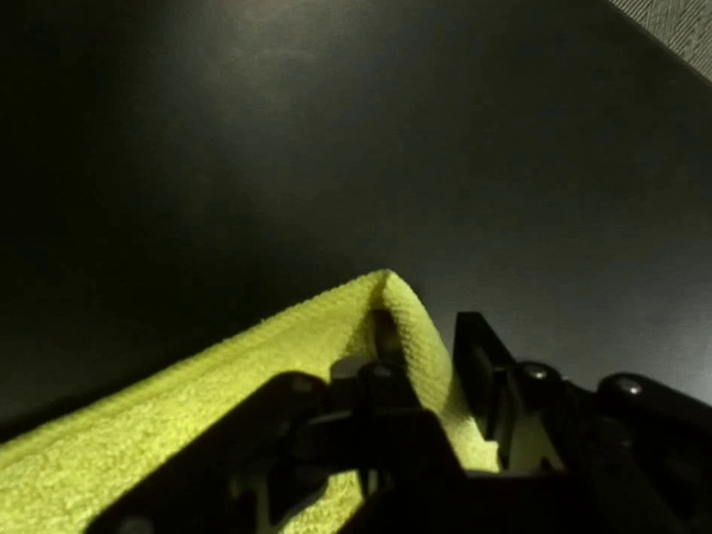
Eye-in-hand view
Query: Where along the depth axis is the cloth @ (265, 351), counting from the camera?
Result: 16.6 centimetres
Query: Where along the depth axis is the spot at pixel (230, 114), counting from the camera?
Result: 16.8 centimetres
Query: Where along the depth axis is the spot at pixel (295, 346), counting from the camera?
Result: 16.8 centimetres
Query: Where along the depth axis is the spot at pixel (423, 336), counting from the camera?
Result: 16.3 centimetres
